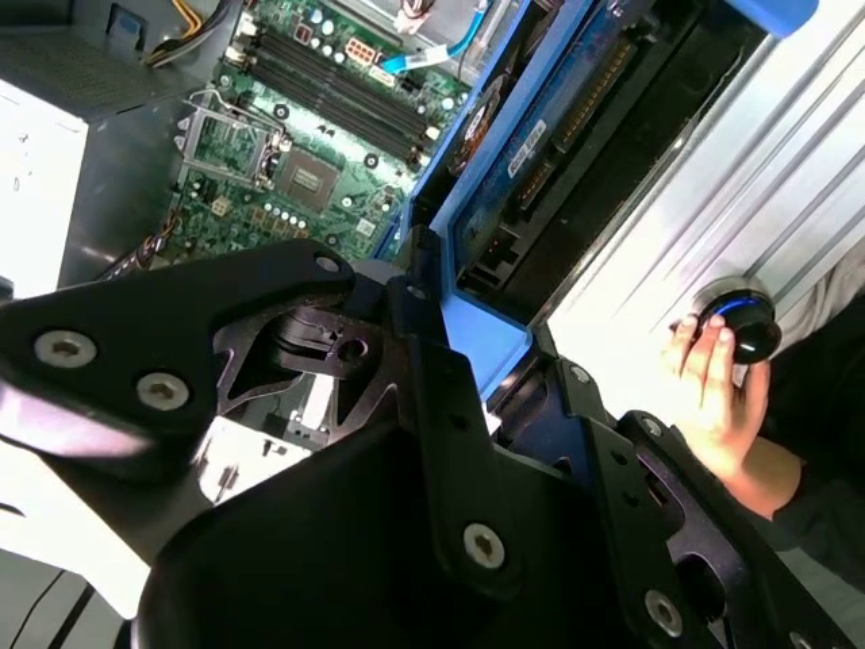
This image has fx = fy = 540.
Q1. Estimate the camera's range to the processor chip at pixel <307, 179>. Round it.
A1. About 17 in

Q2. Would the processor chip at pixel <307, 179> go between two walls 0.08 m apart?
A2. Yes

